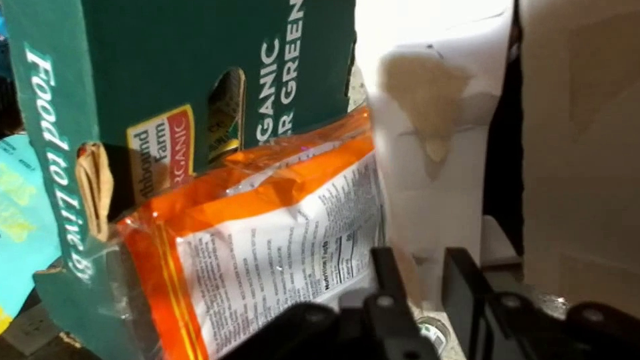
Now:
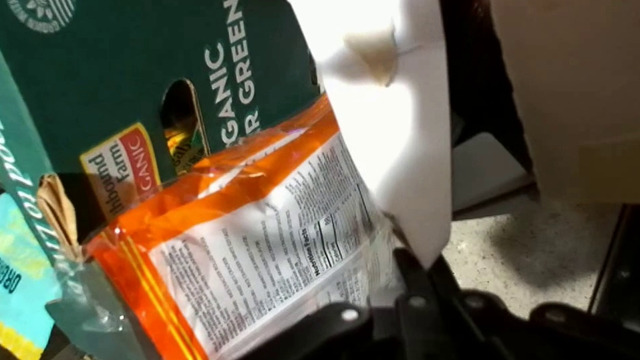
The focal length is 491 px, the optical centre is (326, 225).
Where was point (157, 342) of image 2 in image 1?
[163, 336]
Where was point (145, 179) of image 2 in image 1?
[180, 163]
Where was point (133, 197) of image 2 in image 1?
[165, 180]
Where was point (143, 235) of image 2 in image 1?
[175, 223]
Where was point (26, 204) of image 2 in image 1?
[52, 167]
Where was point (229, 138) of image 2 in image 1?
[262, 135]
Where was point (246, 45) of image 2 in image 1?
[299, 46]
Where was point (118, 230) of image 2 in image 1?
[154, 214]
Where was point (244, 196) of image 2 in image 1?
[277, 199]
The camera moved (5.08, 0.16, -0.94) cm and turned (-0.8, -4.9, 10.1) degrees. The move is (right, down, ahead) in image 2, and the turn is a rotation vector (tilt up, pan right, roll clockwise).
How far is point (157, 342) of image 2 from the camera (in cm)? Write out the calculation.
Match in image 1: (163, 336)
Lens distortion: small
Without the rotation = (163, 336) rotated by (0.8, 4.9, -10.1) degrees = (229, 349)
Disparity in x = 229 - 157 = 72 px
Pixels from centre = 229 - 326 = -97 px
Depth = (focal length * move right - pixels from centre * move ahead) / disparity = (491 * 5.08 - (-97) * (-0.94)) / 72 = (2494.28 - 91.18) / 72 = 2403.1 / 72 = 33.4 cm
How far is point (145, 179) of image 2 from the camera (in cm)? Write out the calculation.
Match in image 1: (180, 163)
Lens distortion: small
Without the rotation = (180, 163) rotated by (0.8, 4.9, -10.1) degrees = (215, 180)
Disparity in x = 215 - 145 = 70 px
Pixels from centre = 215 - 326 = -111 px
Depth = (focal length * move right - pixels from centre * move ahead) / disparity = (491 * 5.08 - (-111) * (-0.94)) / 70 = (2494.28 - 104.34) / 70 = 2389.94 / 70 = 34.1 cm
